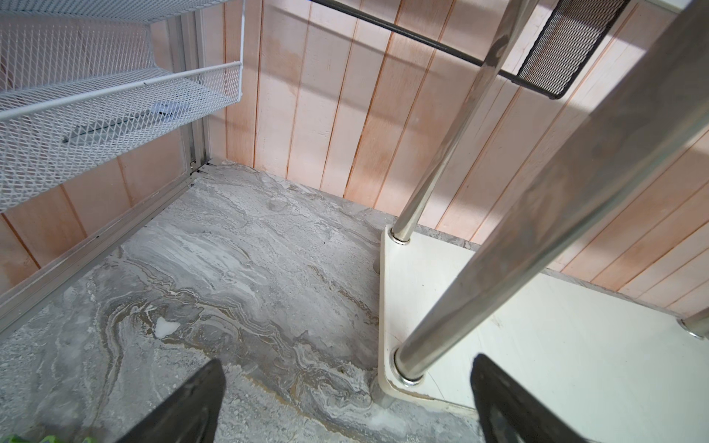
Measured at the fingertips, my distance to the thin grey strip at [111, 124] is 25.9 centimetres.
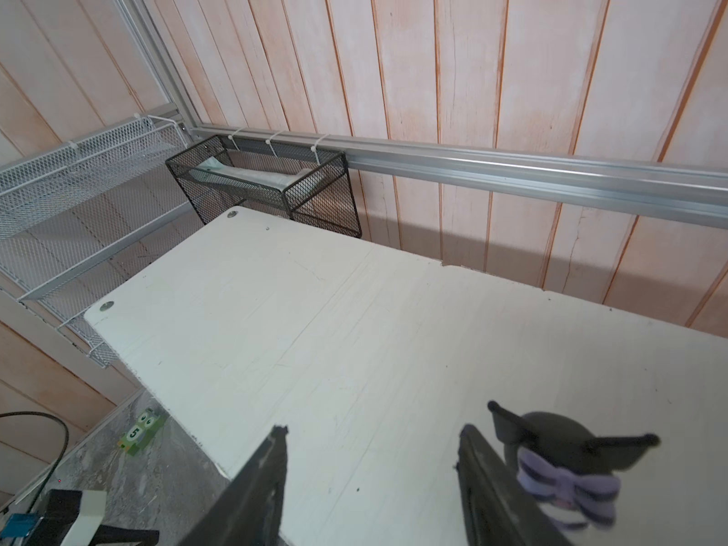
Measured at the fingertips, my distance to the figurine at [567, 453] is 6.9 centimetres.
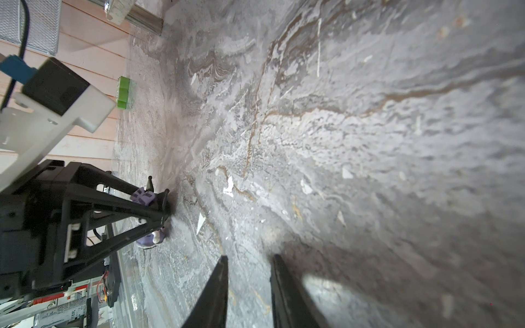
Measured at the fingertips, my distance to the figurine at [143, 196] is 13.3 centimetres.
